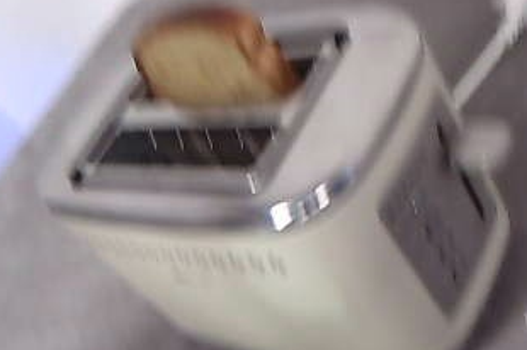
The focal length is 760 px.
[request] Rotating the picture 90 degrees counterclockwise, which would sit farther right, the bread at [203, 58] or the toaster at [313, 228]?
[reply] the toaster
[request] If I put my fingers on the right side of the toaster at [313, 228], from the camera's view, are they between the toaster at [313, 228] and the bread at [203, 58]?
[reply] no
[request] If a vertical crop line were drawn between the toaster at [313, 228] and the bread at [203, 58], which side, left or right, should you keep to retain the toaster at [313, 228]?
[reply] right
